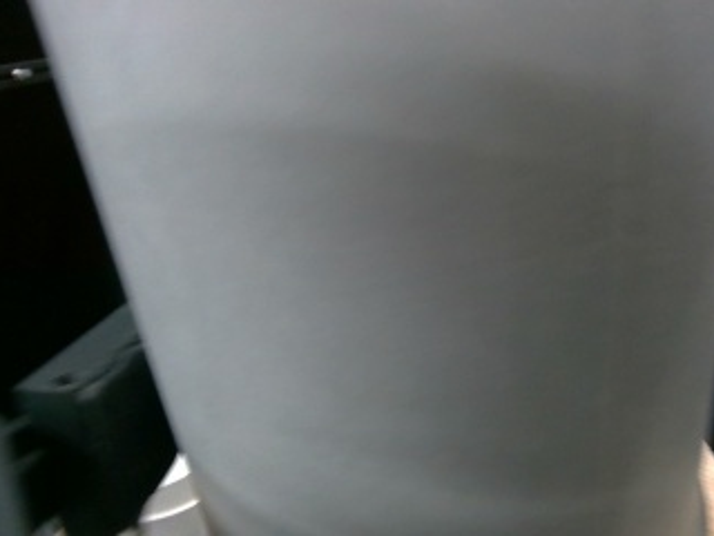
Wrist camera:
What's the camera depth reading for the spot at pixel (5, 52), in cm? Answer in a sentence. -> From the lens, the spot at pixel (5, 52) is about 88.2 centimeters away.
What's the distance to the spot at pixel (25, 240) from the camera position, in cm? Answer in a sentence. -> The spot at pixel (25, 240) is at a depth of 95.3 centimeters.
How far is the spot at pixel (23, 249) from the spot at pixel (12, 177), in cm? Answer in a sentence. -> The estimated distance from the spot at pixel (12, 177) to the spot at pixel (23, 249) is 13.1 centimeters.
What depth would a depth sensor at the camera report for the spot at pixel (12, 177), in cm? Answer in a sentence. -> The depth of the spot at pixel (12, 177) is 92.2 centimeters.
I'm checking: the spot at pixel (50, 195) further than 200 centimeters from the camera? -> no
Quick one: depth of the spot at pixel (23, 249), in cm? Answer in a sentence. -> The distance between the camera and the spot at pixel (23, 249) comes out to 95.1 centimeters.
